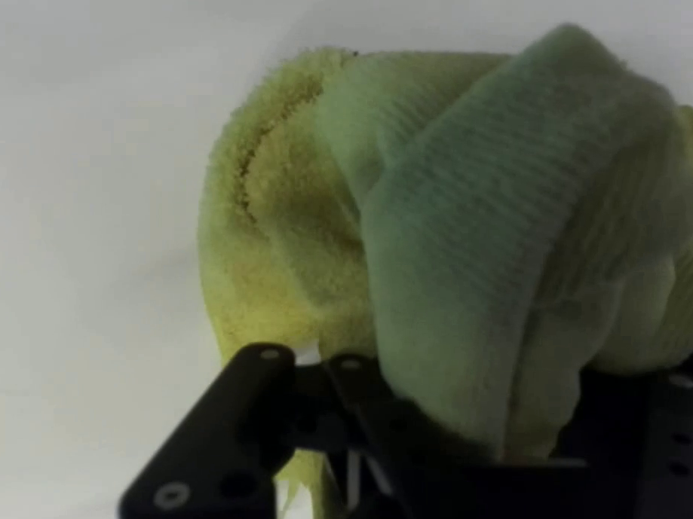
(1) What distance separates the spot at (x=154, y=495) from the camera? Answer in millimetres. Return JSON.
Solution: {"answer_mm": 85}
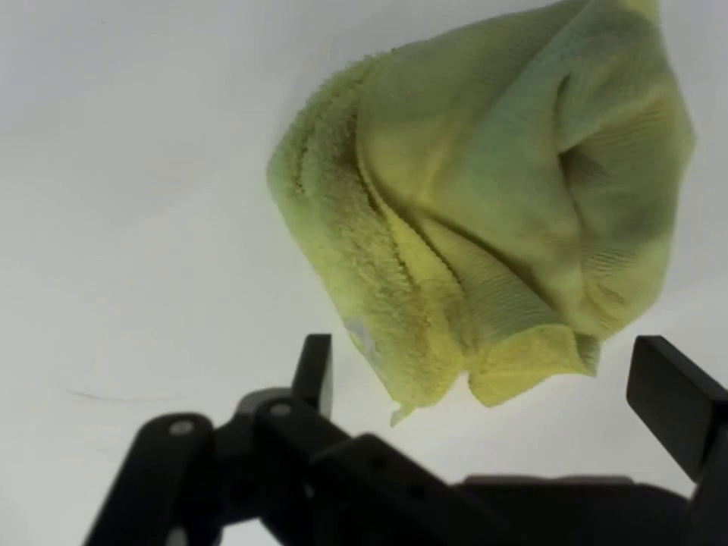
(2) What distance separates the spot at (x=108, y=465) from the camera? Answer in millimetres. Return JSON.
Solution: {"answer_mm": 312}
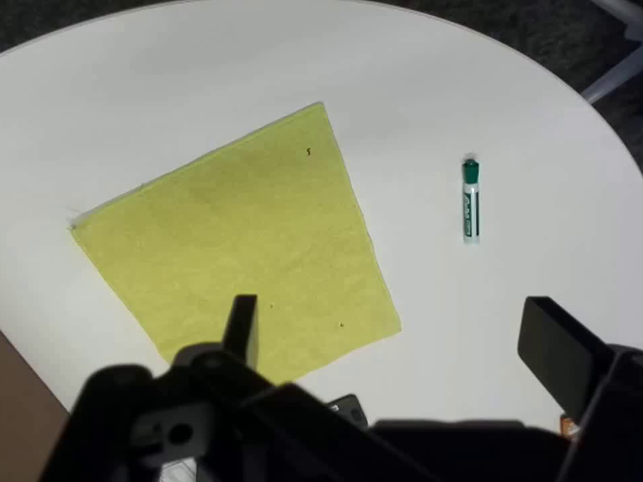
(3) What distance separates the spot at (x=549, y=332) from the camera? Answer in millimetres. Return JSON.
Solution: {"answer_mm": 145}
